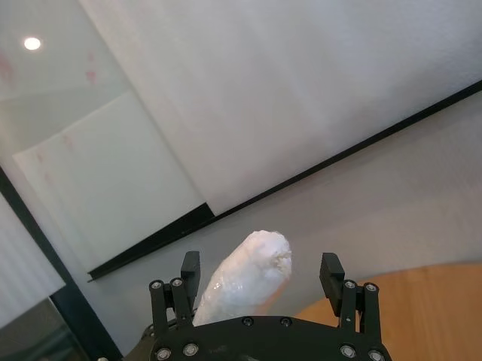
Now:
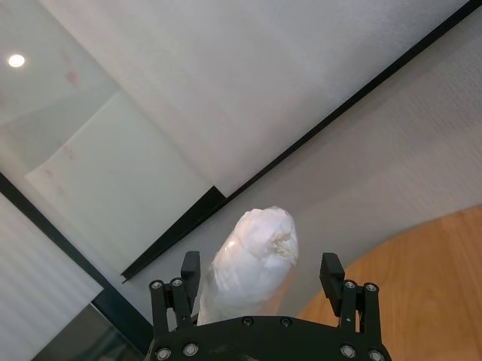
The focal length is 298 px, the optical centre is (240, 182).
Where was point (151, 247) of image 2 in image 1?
[127, 251]
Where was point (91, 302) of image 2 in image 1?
[49, 297]
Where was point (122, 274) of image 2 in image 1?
[89, 273]
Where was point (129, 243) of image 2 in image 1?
[105, 242]
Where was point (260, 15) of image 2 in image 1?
[282, 64]
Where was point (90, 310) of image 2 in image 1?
[46, 305]
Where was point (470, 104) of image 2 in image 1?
[444, 176]
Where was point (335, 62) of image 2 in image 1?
[339, 116]
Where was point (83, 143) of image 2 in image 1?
[85, 137]
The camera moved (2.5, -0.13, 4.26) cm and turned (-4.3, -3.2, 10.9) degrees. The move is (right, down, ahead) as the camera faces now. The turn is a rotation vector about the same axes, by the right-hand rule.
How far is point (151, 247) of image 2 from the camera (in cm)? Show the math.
Match in image 1: (127, 251)
Lens distortion: small
Without the rotation = (127, 251) rotated by (4.3, 3.2, -10.9) degrees = (160, 245)
Disparity in x = 160 - 151 = 9 px, too small to triangulate
Depth ~ 121.8 cm
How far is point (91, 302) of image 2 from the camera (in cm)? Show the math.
Match in image 1: (49, 297)
Lens distortion: small
Without the rotation = (49, 297) rotated by (4.3, 3.2, -10.9) degrees = (98, 299)
Disparity in x = 98 - 91 = 7 px, too small to triangulate
Depth ~ 188.2 cm
